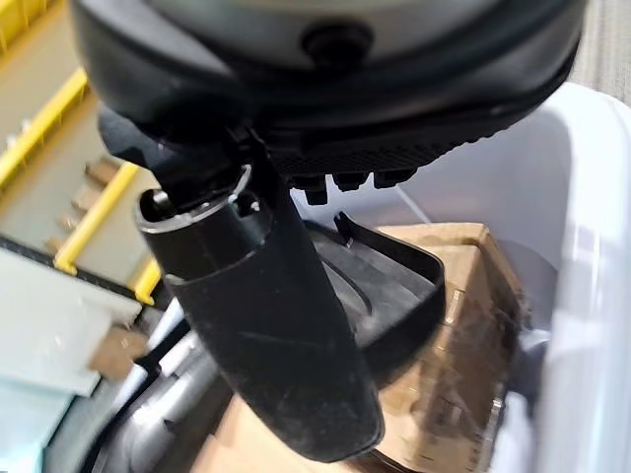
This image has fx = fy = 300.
Operator: How far is the point at (619, 378) from where the picture was taken?
Robot: 10.8 centimeters
Operator: What distance separates the point at (268, 215) from the camera?
Robot: 6.5 centimeters
Operator: Estimate how far from the lens the point at (389, 340) is.
Robot: 15.1 centimeters
Operator: Work out how far the point at (158, 380) is from the camera's viewpoint.
Robot: 34.9 centimeters
Operator: How far off is the point at (445, 240) from whoever took this picture?
Robot: 24.5 centimeters
Operator: Measured from the camera, is the point at (321, 450) farther than the point at (263, 321)? (yes/no)
Robot: Yes
Operator: Now find how far the point at (268, 215) is from the point at (158, 380).
Robot: 37.0 centimeters
Operator: If I drew a straight line from the point at (389, 340) to the point at (619, 378), how long would it be?
Robot: 8.6 centimeters
